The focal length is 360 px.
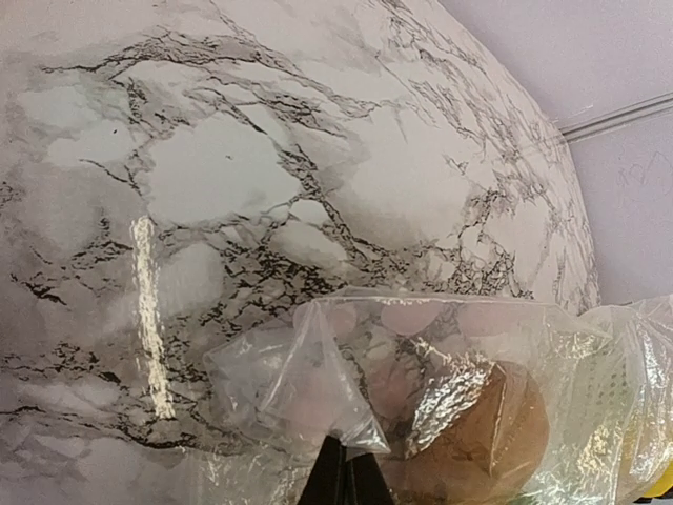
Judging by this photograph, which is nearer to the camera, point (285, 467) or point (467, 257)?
point (285, 467)

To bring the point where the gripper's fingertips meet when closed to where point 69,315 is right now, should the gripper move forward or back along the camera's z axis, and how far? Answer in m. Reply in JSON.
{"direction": "back", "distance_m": 0.020}

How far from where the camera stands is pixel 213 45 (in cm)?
11.7

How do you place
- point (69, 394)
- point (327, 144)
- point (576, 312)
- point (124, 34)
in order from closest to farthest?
point (69, 394)
point (124, 34)
point (327, 144)
point (576, 312)

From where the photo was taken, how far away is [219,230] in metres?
0.11

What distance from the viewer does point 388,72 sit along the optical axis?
0.20 m

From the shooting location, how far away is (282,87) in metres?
0.14

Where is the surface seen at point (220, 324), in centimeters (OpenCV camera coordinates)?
(-3.8, 2.0, 10.3)

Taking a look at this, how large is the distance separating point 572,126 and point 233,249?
88.8cm

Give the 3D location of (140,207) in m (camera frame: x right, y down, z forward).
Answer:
(-0.059, -0.015, 0.092)

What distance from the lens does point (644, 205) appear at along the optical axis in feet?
2.01

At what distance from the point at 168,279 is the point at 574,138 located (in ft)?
3.05

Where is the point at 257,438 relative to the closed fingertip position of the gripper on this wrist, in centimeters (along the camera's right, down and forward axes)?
(-2.9, 0.4, 1.0)

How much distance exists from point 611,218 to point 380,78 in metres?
0.78

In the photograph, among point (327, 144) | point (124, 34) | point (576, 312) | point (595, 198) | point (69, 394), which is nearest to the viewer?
point (69, 394)

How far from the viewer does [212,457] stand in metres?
0.09

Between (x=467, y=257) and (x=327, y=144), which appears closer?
(x=327, y=144)

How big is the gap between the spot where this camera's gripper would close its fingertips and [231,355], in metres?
0.04

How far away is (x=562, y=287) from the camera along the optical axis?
381 millimetres

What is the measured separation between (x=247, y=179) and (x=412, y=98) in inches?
5.60

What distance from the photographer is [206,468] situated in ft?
0.29

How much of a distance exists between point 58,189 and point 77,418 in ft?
0.20

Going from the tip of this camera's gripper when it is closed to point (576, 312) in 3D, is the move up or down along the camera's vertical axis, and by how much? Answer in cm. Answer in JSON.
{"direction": "down", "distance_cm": 2.4}

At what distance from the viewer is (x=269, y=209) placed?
0.404 ft

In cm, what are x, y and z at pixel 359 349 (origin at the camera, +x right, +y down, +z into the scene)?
(0.6, 3.5, 13.7)

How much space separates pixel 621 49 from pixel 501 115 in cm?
35.1

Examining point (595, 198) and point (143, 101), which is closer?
point (143, 101)
